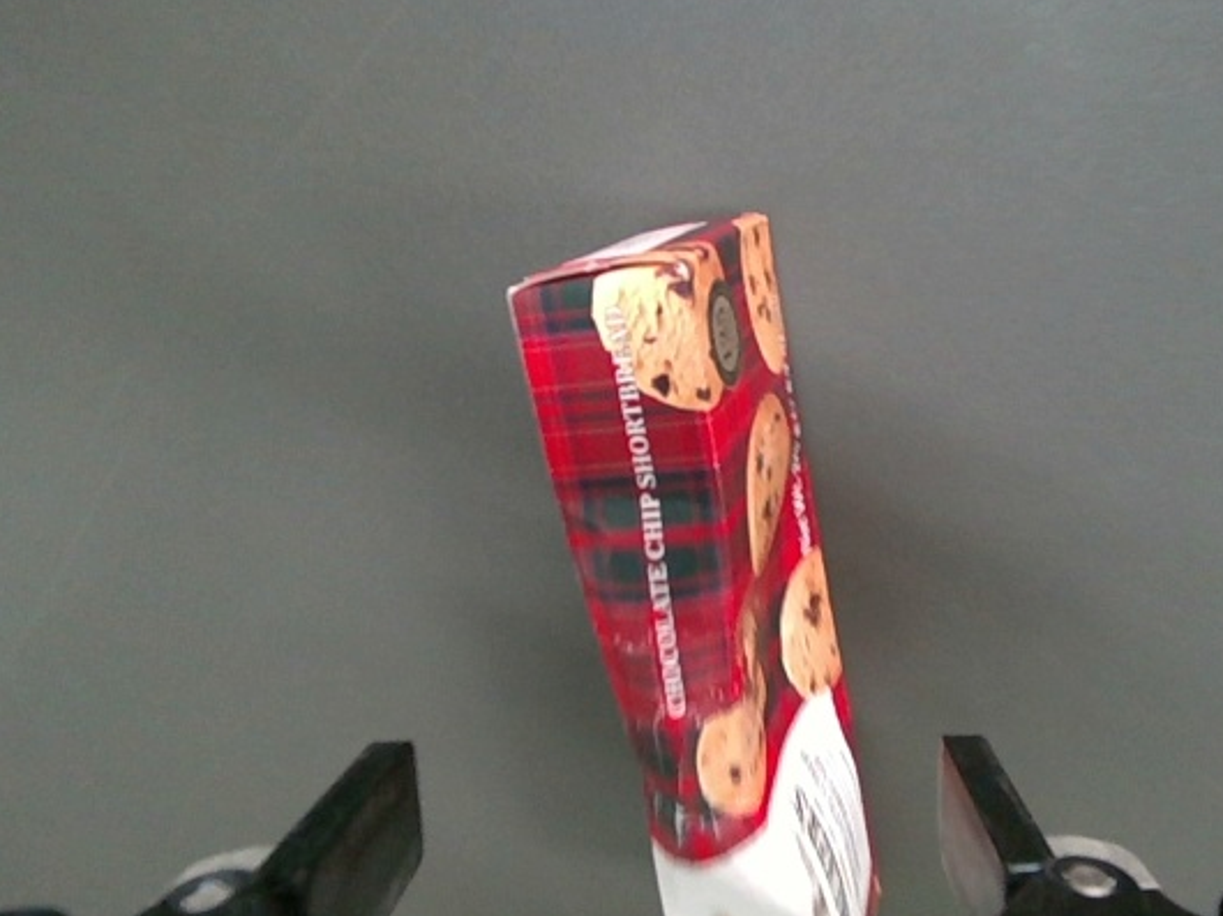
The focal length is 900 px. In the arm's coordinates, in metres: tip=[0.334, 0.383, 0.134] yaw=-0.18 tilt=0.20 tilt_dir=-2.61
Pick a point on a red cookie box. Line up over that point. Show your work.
Red cookie box: pixel (700, 561)
Going straight down, the gripper lands at: (711, 632)
Gap right in the picture ≈ -0.002 m
Gap up in the picture ≈ 0.017 m
Picture right, in the arm's axes = (cos(yaw), sin(yaw)) = (cos(-0.18), sin(-0.18)) = (0.984, -0.179)
Picture up, in the arm's axes = (-sin(yaw), cos(yaw)) = (0.179, 0.984)
Move = gap right * picture right + gap up * picture up = -0.002 * (0.984, -0.179) + 0.017 * (0.179, 0.984) = (0.001, 0.017) m
New position = tip + move = (0.334, 0.383) + (0.001, 0.017) = (0.335, 0.400) m
Length of the move = sqrt(0.001^2 + 0.017^2) = 0.017 m
Lined up to begin with (within 0.02 m)? 0.017 < 0.02, so yes
